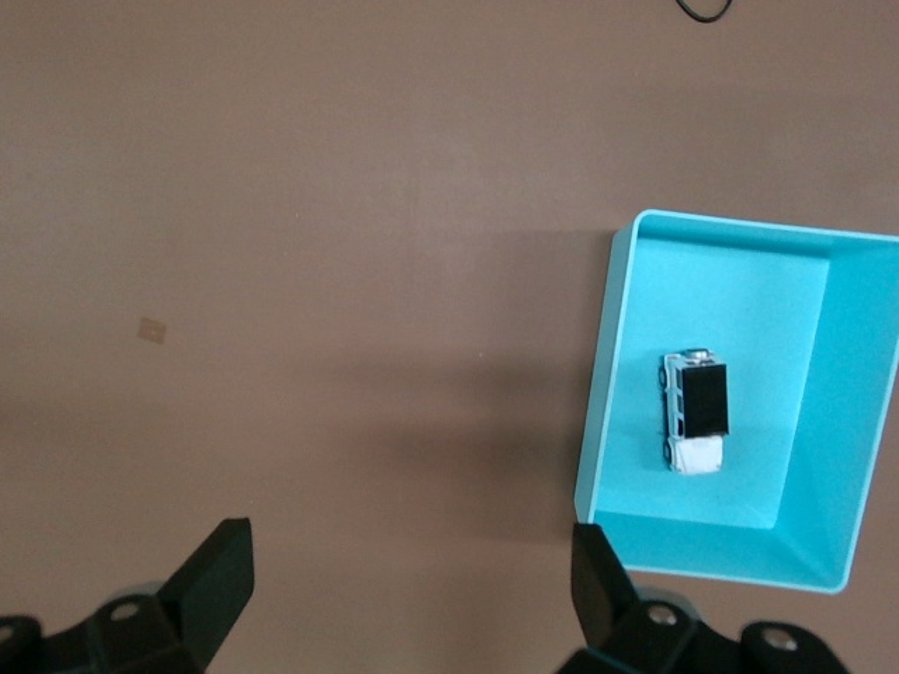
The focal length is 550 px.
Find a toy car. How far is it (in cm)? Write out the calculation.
Pixel: (694, 372)
Endpoints: (691, 350), (698, 473)
Apparent span = sqrt((698 - 691)^2 + (473 - 350)^2) = 123 px
Real span ≈ 12.5 cm
Depth = focal length * real span / apparent span = 550 * 12.5 / 123 = 55.9 cm
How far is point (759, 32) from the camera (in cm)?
51.9
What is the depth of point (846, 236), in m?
0.444
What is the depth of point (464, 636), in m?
0.614
